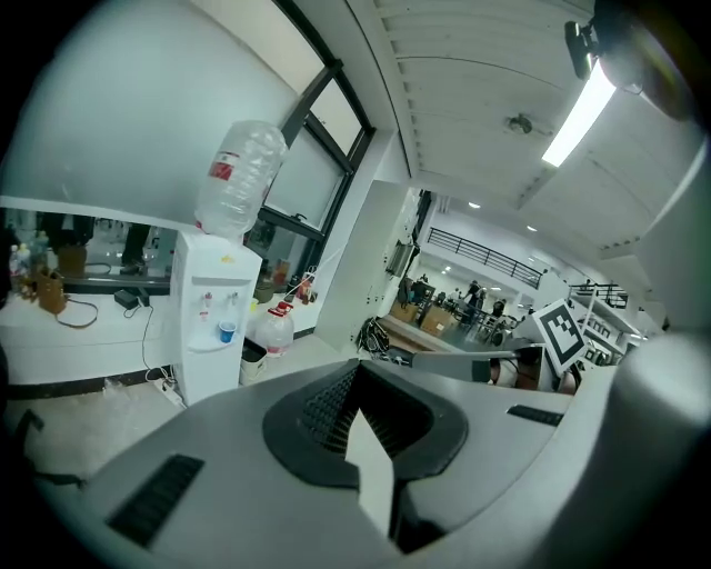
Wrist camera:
**So how far away from us is the spot at 459,340 in this picture? (Unit: feet) Digits only.**
10.2

**Any idea how far the spot at 382,305 is from the spot at 363,213? (Unit: feet) Digits only.**
4.5

**How far is the spot at 260,311 away from the spot at 459,340? (Unit: feet) Digits only.**
11.9

**Tell me the distance between the camera and the spot at 382,305. (Unit: feet) Digits only.**
8.2

**quick check: the spot at 363,213 or the spot at 260,311 closer to cam?**
spot at 260,311

**How far is the spot at 470,175 from where the picture was taken? (Unit: feet) Digits only.**
7.0

**does the spot at 327,245 exceed 14 feet in distance from the camera**
No

**How far from the camera would you say the spot at 203,339 is? (Unit: feet) Digits only.**
1.8

